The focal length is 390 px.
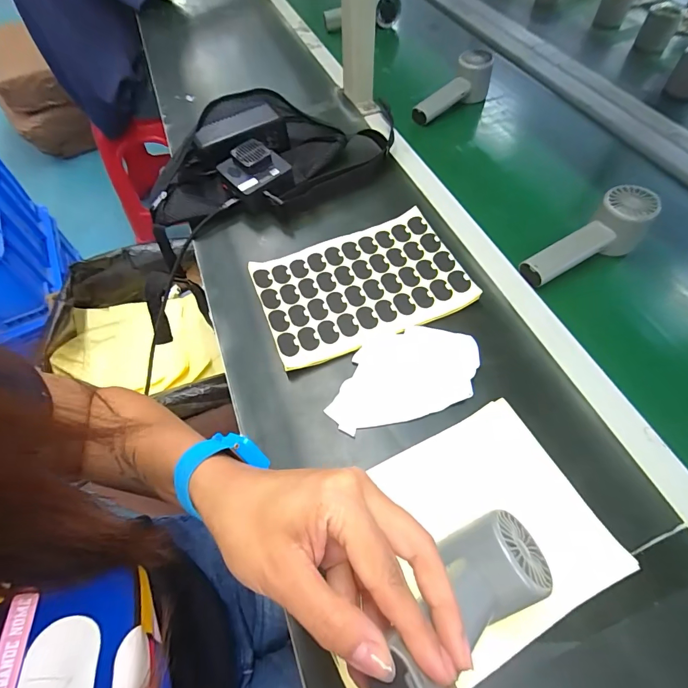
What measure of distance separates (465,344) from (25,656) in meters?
0.363

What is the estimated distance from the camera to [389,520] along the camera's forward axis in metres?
0.188

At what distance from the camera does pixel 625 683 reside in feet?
0.824

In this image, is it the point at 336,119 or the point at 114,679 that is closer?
the point at 114,679

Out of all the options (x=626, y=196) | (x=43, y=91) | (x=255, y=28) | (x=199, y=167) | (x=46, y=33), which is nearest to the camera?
(x=626, y=196)

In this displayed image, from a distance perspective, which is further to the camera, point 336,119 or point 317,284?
point 336,119

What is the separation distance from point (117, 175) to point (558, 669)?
1.657 metres

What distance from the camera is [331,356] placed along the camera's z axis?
1.292 ft

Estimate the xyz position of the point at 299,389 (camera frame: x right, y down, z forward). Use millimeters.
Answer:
(-44, 46, 388)

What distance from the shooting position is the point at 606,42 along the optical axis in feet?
2.601

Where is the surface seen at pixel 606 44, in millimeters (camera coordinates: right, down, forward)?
(540, -615, 793)

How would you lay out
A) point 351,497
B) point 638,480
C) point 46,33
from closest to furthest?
1. point 351,497
2. point 638,480
3. point 46,33

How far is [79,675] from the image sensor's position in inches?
7.25

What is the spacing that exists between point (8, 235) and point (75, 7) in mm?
585

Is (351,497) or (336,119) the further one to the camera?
(336,119)

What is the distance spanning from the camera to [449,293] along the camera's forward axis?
419 mm

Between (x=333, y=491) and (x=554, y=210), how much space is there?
82.2cm

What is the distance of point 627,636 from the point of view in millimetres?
265

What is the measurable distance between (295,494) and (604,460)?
0.908ft

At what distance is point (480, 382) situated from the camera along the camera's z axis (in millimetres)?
367

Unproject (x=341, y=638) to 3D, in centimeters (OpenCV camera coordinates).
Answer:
(-0.1, 11.7, 15.5)

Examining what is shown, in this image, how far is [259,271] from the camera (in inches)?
17.83

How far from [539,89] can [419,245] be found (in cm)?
48.0
